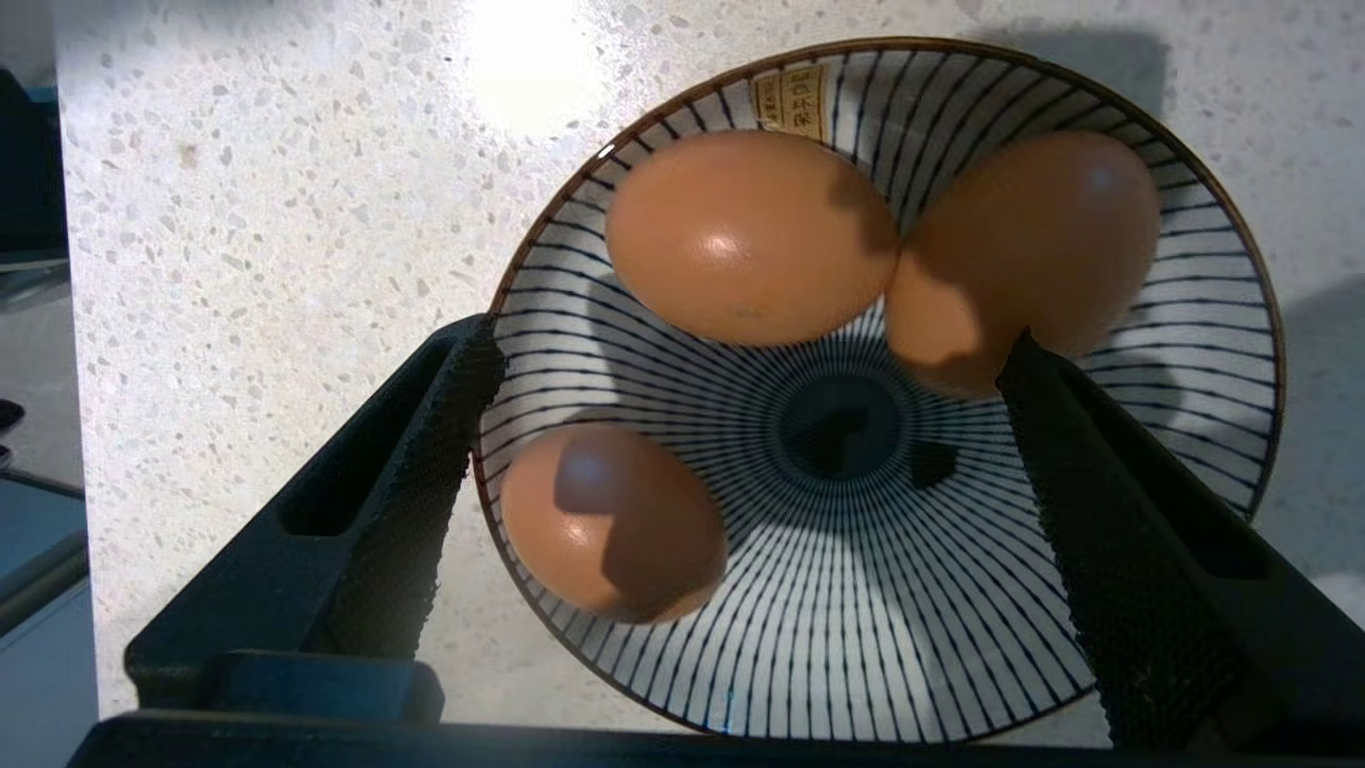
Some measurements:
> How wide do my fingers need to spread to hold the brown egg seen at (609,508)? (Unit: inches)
Just about 2.2 in.
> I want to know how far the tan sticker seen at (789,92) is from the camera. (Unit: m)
About 0.140 m.
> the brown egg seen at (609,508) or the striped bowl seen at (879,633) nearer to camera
The brown egg, by the look of it.
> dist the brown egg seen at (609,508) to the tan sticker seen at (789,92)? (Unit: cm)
~9.5 cm
